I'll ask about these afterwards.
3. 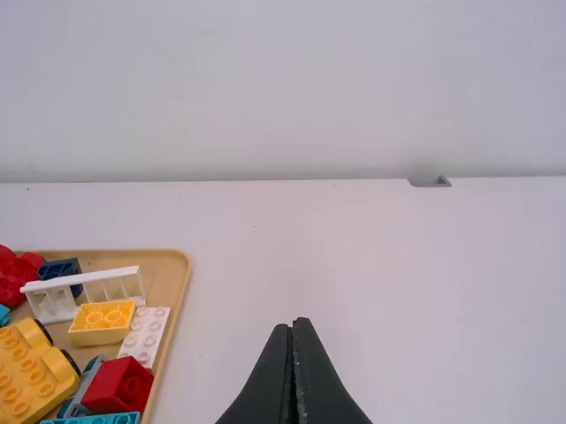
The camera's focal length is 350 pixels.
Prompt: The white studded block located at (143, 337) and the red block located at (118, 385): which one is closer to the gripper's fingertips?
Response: red block

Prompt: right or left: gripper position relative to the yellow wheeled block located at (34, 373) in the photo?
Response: right

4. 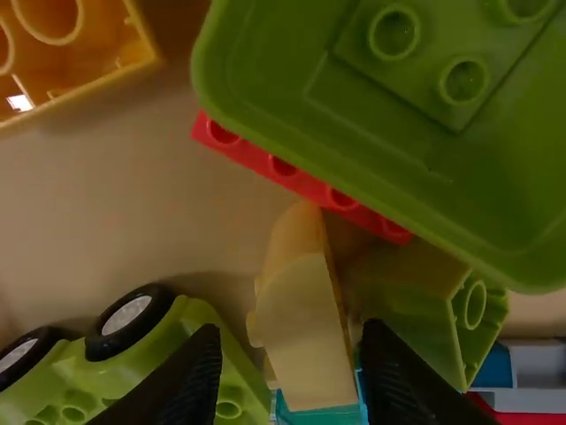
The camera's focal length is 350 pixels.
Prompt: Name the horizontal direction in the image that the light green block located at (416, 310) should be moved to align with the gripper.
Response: left

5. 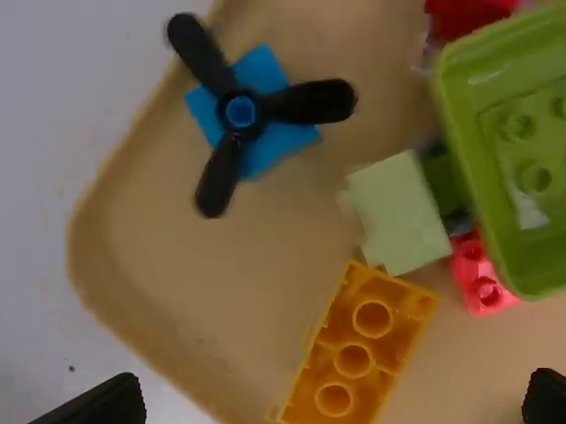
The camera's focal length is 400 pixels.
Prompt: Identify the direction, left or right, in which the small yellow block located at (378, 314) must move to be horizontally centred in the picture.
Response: left

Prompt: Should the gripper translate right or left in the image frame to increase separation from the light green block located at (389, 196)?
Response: left

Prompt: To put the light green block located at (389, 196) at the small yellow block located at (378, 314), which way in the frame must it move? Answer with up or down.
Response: down

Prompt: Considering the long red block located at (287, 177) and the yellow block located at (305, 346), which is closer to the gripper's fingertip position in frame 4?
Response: yellow block

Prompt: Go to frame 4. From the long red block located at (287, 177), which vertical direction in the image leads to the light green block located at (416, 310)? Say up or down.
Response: down

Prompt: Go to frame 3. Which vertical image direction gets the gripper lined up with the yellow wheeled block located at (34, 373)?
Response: down

